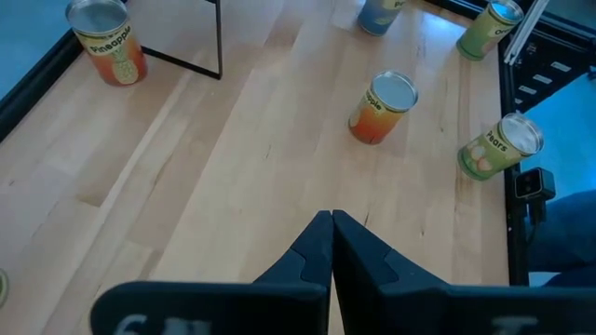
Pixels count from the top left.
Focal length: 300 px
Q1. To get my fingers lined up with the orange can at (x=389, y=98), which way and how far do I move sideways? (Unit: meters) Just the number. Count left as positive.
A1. -0.109

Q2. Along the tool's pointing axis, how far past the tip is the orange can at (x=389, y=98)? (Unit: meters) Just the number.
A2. 0.321

